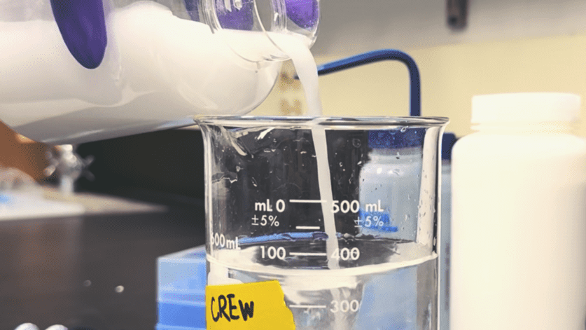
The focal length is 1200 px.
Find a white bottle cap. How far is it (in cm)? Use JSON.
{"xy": [526, 110], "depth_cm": 58.4}
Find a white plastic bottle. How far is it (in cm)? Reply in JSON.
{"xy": [521, 254], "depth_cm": 59.4}
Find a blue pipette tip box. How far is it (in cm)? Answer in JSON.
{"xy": [182, 304], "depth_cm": 67.6}
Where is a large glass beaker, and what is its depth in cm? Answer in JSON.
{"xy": [328, 286], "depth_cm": 47.6}
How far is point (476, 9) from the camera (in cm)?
96.8
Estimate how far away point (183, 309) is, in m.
0.677
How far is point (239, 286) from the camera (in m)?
0.478
